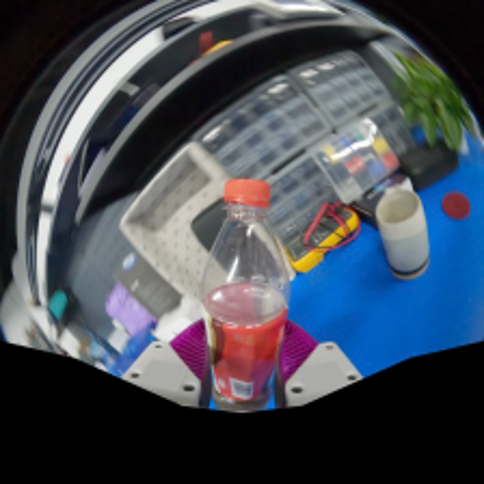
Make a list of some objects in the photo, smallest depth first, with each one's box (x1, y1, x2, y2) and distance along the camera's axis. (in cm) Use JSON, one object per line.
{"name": "purple cloth", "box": [279, 320, 318, 385], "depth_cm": 9.8}
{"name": "black box", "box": [350, 171, 413, 229], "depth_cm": 31.3}
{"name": "clear plastic organizer box", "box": [309, 119, 400, 203], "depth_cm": 32.2}
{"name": "yellow multimeter", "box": [285, 207, 361, 272], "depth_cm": 35.7}
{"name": "clear plastic organizer box", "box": [194, 76, 331, 179], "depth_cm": 37.0}
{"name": "clear plastic organizer box", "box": [268, 153, 337, 246], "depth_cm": 41.6}
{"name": "beige plastic basket", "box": [121, 143, 227, 298], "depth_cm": 44.3}
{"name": "purple cloth", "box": [106, 283, 156, 335], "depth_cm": 50.1}

